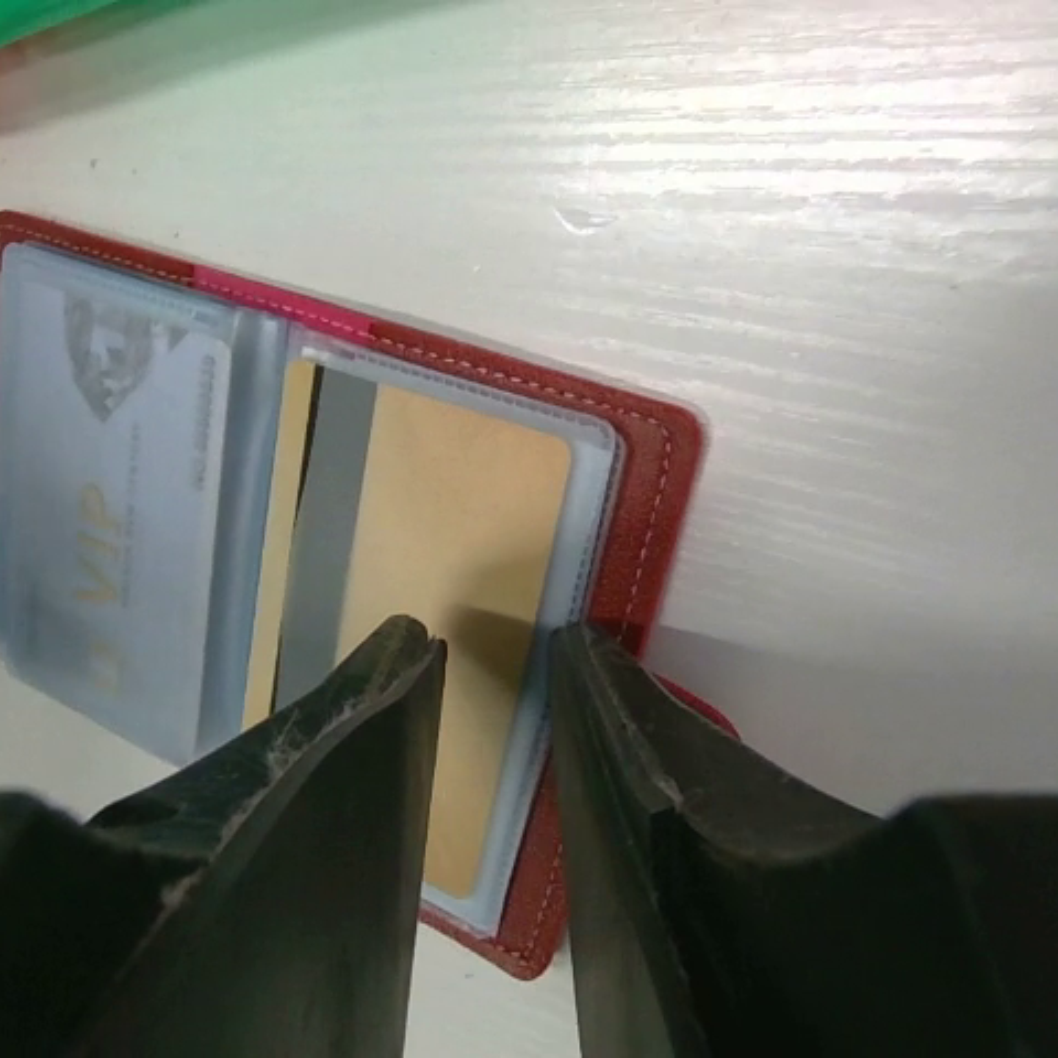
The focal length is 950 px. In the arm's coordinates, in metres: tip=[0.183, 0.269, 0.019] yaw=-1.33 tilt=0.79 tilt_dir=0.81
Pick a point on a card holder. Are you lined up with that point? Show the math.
Card holder: at (444, 483)
Spot straight below the gripper: (517, 627)
Error right in the picture ≈ -0.014 m
Error up in the picture ≈ 0.022 m
Picture right, in the arm's axes = (cos(yaw), sin(yaw)) = (cos(-1.33), sin(-1.33)) = (0.238, -0.971)
Picture up, in the arm's axes = (-sin(yaw), cos(yaw)) = (0.971, 0.238)
Move = error right × picture right + error up × picture up = -0.014 × (0.238, -0.971) + 0.022 × (0.971, 0.238) = (0.018, 0.019) m
New position = tip + move = (0.183, 0.269) + (0.018, 0.019) = (0.201, 0.288) m
Length of the move = √(0.018² + 0.019²) = 0.026 m
Lined up (within 0.02 m)? 0.026 ≥ 0.02, so no
